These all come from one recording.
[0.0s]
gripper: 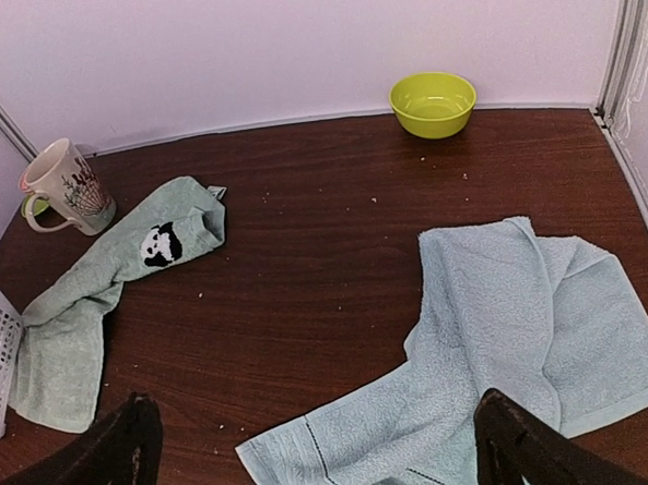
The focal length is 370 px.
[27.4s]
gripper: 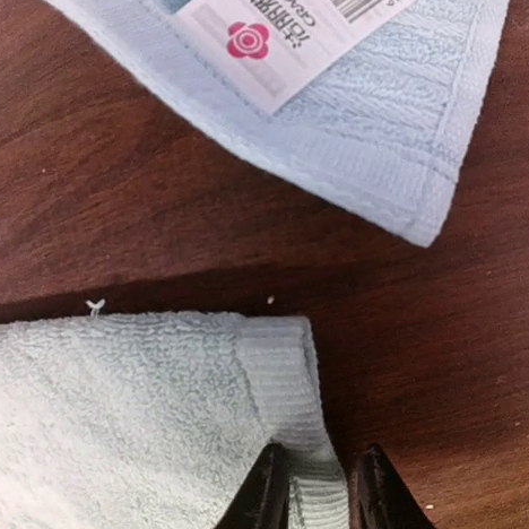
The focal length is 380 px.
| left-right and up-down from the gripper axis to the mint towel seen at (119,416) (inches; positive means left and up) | [+2, +0] |
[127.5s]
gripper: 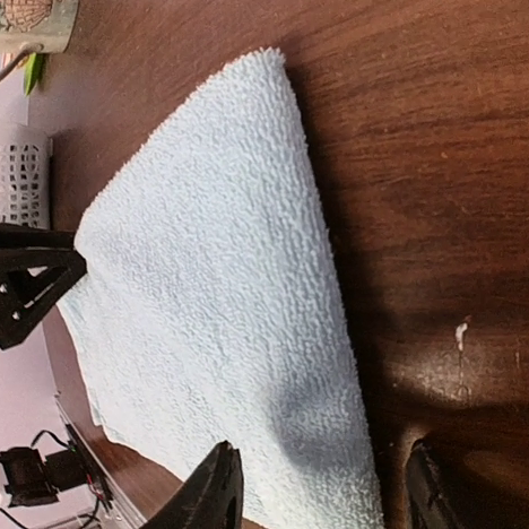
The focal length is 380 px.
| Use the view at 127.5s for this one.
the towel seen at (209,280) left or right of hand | left |
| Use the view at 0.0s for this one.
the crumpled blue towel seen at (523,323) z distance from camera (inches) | 10 |
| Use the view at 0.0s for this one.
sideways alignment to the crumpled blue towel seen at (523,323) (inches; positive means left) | -7 |
